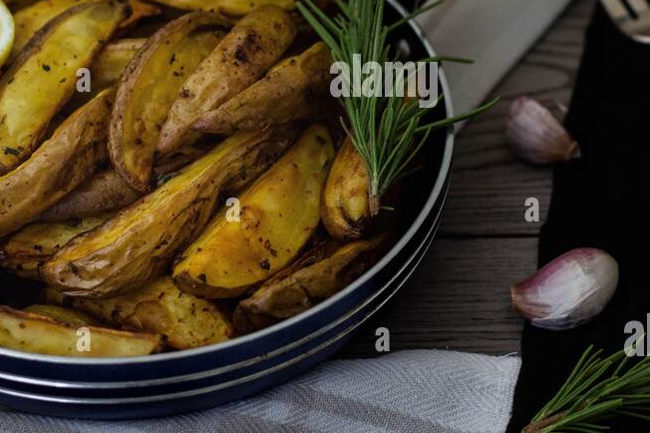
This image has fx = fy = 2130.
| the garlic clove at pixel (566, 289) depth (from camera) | 0.59 metres. |
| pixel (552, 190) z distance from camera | 0.64 metres. |
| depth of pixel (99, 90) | 0.58 metres. |
